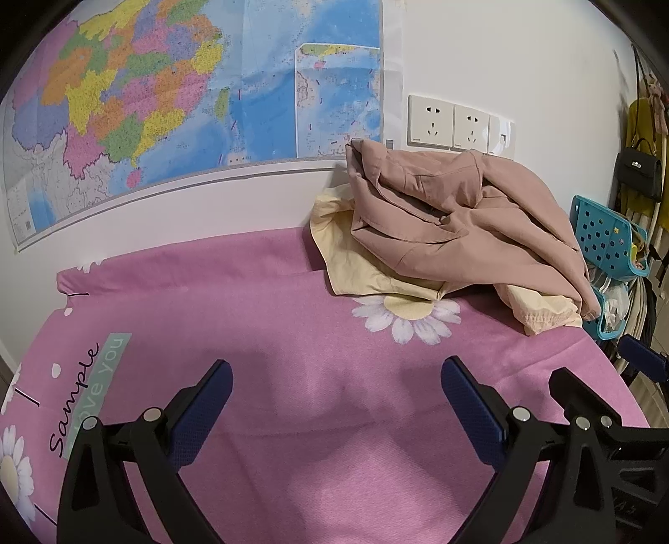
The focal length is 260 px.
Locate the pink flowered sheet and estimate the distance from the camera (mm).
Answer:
(293, 318), 310 mm

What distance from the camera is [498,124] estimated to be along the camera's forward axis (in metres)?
0.350

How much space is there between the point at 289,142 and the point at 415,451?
1.357 feet

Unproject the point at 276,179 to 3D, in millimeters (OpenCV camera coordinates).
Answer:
(-92, -167, 368)

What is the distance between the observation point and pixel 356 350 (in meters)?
0.268

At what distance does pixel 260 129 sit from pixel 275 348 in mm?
310

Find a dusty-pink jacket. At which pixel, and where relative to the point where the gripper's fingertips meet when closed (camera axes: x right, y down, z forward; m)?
[456, 218], offset (0.151, -0.119, 0.154)

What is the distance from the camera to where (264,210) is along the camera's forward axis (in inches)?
15.41

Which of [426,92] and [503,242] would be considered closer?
[503,242]

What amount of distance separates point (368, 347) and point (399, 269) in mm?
100

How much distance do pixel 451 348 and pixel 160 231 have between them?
480 millimetres

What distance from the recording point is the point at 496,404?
0.068m

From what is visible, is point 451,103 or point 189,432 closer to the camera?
point 189,432

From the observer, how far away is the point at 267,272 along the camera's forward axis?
16.36 inches

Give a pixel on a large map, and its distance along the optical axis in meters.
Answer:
(167,105), 0.258 meters

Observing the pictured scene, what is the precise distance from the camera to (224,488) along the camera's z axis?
140 millimetres

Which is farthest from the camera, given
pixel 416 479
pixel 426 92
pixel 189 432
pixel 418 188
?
pixel 426 92

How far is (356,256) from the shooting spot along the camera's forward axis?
0.337 metres

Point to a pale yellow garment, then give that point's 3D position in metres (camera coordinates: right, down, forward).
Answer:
(360, 268), at (0.033, -0.023, 0.333)

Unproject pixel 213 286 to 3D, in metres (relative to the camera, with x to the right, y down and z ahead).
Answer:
(-0.191, 0.001, 0.370)

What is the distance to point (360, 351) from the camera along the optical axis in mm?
266
